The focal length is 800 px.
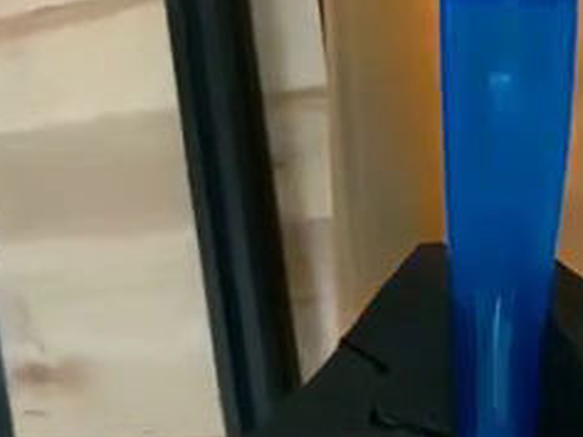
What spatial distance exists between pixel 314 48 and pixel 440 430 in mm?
211

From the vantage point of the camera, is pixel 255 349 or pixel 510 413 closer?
pixel 510 413

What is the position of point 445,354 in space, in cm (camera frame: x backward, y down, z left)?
(-7.4, 1.3, -1.5)

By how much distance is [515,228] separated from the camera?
0.078 m

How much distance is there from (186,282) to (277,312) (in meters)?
0.042

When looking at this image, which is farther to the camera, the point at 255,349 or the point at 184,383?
the point at 184,383

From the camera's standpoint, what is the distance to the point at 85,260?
321mm

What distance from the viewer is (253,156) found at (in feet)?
0.873

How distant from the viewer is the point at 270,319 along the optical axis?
26.8 centimetres

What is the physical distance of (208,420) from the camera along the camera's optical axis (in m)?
0.299

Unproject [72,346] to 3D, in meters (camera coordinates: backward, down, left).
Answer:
(-0.329, 0.048, 0.081)

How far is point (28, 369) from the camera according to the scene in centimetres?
34.3

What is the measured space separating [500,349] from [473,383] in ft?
0.051

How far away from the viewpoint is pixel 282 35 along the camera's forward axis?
26.5 cm

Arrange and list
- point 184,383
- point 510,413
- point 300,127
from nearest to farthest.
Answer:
1. point 510,413
2. point 300,127
3. point 184,383

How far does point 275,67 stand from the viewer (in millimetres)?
268

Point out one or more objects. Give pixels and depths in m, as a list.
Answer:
- bright blue jewel case [510,18]: 0.072 m

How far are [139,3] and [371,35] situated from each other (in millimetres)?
123
